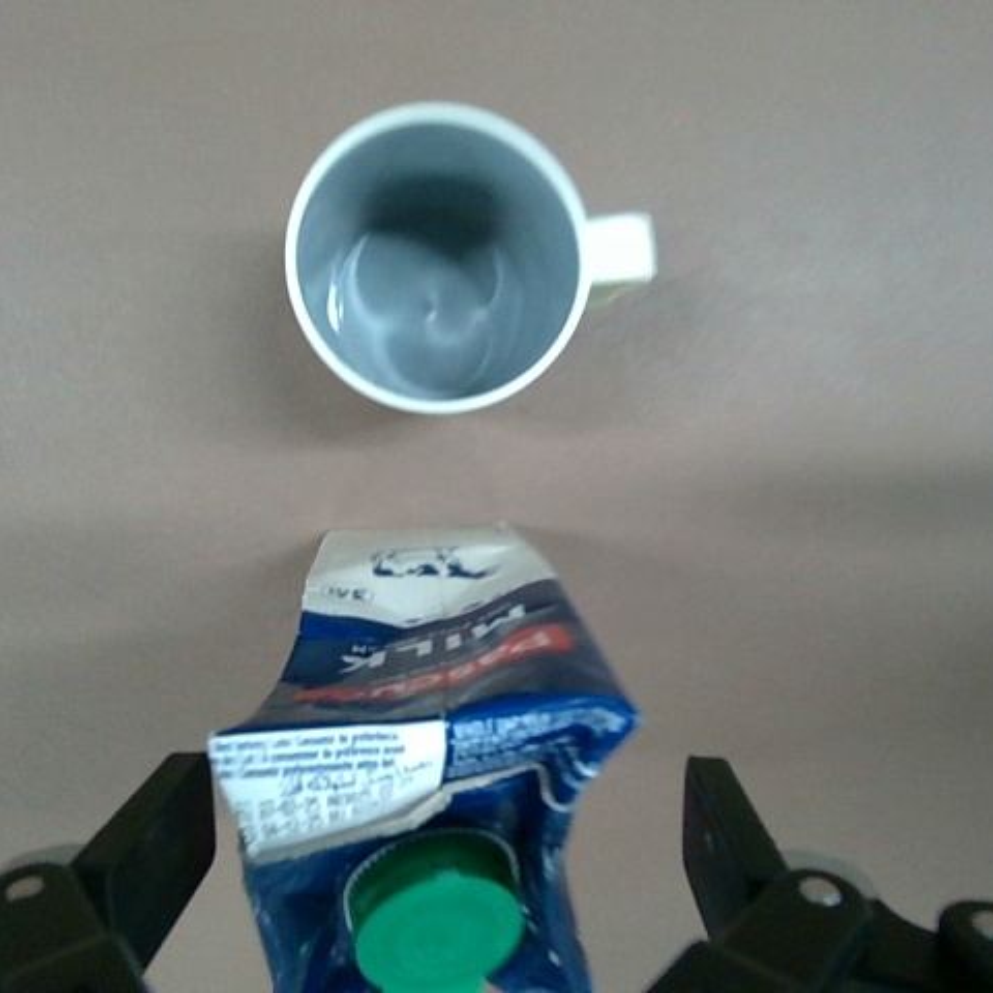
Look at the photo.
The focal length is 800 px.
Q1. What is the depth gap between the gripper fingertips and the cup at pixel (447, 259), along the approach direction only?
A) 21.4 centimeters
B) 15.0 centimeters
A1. B

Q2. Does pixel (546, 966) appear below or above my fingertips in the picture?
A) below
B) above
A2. A

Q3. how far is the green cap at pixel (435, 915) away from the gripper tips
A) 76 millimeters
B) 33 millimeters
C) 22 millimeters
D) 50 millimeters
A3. B

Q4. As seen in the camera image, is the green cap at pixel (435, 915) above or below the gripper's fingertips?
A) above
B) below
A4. B

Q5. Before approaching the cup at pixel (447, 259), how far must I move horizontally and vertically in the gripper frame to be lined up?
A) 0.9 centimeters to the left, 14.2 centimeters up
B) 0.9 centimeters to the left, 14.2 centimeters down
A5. A

